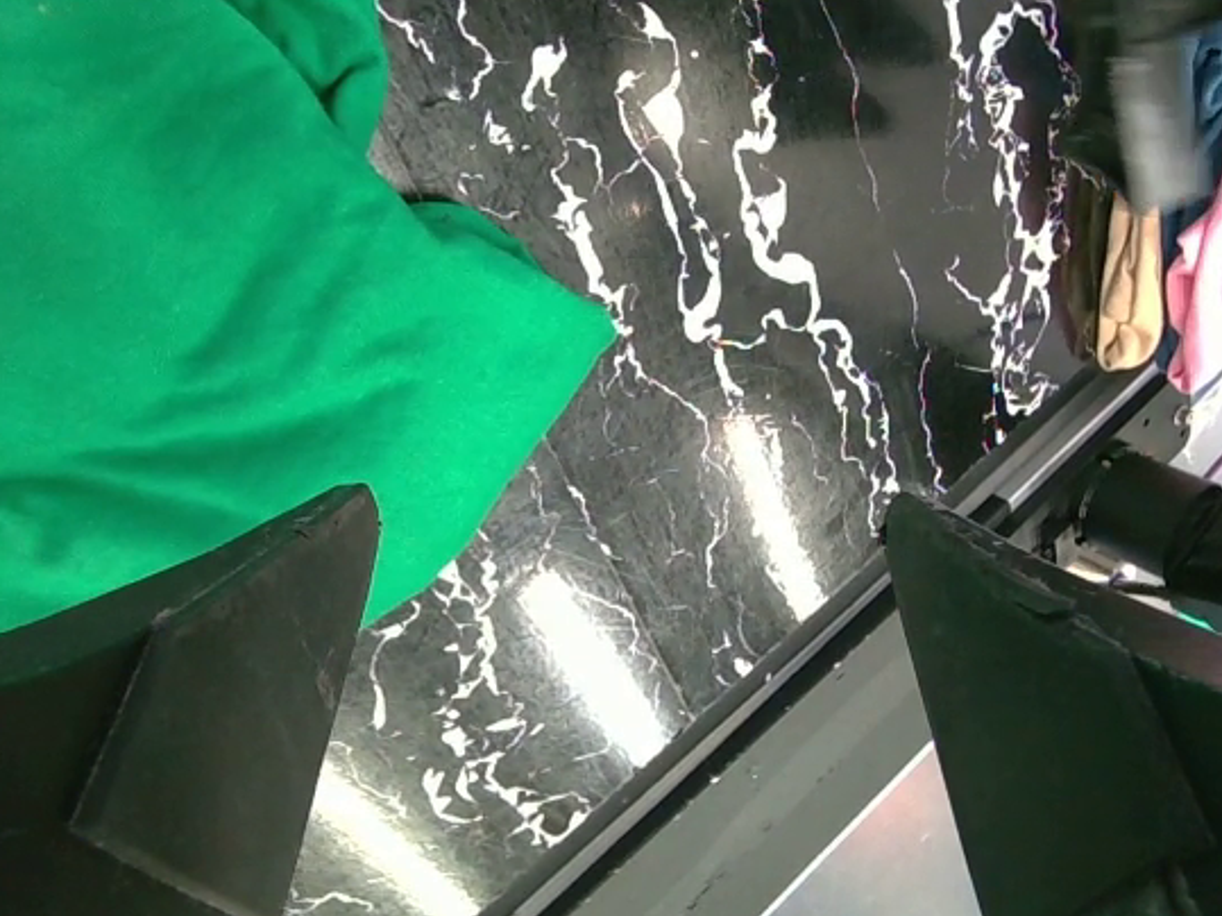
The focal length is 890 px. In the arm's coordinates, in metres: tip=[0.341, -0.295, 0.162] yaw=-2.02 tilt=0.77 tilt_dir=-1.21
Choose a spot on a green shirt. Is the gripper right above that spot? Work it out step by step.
Green shirt: pixel (143, 225)
Where the gripper would land: (416, 355)
Offset right in the image ≈ -0.057 m
Offset up in the image ≈ 0.038 m
Image right, in the arm's axes = (cos(yaw), sin(yaw)) = (cos(-2.02), sin(-2.02)) = (-0.434, -0.901)
Image up, in the arm's axes = (-sin(yaw), cos(yaw)) = (0.901, -0.434)
Move = offset right × image right + offset up × image up = -0.057 × (-0.434, -0.901) + 0.038 × (0.901, -0.434) = (0.059, 0.035) m
Target = tip + move = (0.341, -0.295) + (0.059, 0.035) = (0.400, -0.260) m
Distance to move = √(0.059² + 0.035²) = 0.069 m
Lined up (within 0.02 m)? 0.069 ≥ 0.02, so no
